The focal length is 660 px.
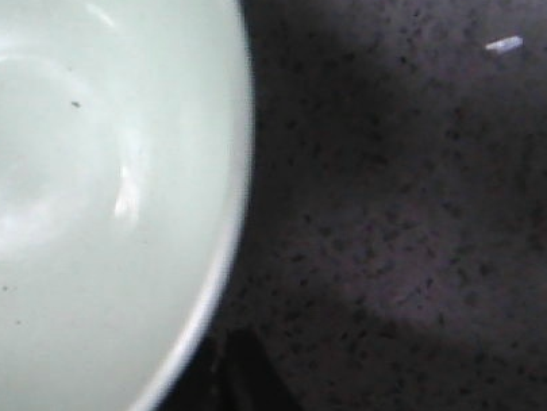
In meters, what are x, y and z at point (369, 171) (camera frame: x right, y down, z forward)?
(0.021, -0.007, 0.146)

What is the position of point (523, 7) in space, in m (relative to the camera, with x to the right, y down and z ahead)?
(0.052, -0.041, 0.145)

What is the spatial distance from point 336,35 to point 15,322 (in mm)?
97

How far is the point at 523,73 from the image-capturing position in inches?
5.67

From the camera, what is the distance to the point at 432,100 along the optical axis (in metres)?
0.146

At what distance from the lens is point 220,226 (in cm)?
8.9

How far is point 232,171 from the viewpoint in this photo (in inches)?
3.49

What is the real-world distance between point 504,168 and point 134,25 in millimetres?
83

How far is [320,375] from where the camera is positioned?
0.144 m

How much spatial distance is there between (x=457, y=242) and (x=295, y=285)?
0.035 metres

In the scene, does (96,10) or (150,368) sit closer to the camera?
(150,368)

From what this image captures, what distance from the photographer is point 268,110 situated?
0.493 ft

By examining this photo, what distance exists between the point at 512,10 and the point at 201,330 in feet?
0.326

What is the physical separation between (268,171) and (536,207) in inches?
2.20

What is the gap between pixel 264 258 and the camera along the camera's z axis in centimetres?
14.8

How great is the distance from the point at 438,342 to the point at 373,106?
0.170 feet

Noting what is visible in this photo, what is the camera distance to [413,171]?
14.5 cm

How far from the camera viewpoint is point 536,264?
14.1cm

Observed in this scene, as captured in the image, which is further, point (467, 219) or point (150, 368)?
point (467, 219)

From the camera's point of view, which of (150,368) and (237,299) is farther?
(237,299)

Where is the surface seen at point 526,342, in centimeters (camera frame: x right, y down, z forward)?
(5.1, 2.8, 14.0)
